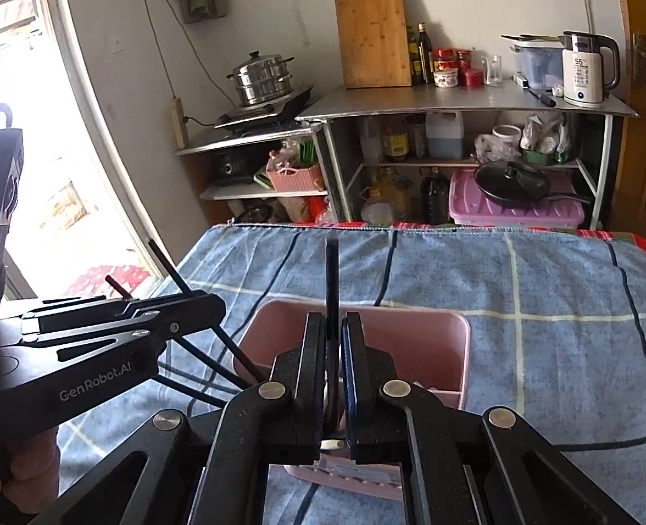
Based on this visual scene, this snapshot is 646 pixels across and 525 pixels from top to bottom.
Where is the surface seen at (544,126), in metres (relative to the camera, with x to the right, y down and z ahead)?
(0.897, -0.535, 1.073)

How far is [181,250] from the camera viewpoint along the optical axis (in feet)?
5.076

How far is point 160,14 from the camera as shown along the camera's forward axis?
1101mm

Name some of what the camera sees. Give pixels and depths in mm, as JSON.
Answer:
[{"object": "pink divided utensil holder", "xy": [442, 326], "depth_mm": 205}]

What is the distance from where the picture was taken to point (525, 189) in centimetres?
104.0

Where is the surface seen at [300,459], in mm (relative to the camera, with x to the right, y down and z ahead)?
(-5, 46, 68)

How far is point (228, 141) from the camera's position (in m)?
1.262

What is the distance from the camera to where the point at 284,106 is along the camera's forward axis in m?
1.196

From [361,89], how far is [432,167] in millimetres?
474

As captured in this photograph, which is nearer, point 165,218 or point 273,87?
point 273,87

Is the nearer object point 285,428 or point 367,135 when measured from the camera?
point 285,428

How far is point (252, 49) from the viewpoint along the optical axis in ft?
4.674

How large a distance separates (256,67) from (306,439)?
1410 millimetres

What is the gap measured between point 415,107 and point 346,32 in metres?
0.582

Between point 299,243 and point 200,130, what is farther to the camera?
point 200,130

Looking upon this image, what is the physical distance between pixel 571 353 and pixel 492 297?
12.0 cm

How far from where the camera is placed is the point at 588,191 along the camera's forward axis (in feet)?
3.247

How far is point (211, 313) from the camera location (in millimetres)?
176
